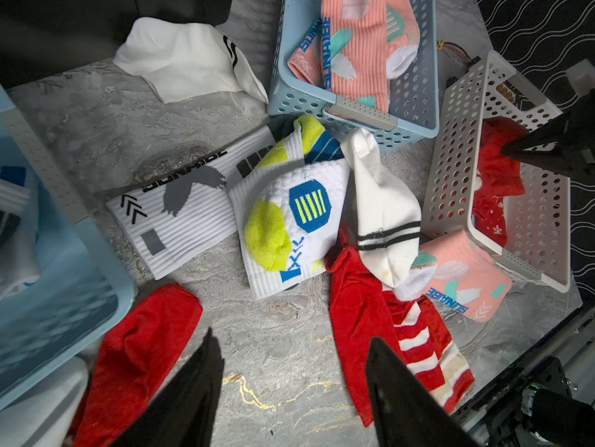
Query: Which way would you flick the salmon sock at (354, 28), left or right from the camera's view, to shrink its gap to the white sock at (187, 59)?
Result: left
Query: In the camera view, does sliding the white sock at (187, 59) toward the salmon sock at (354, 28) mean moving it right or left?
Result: right
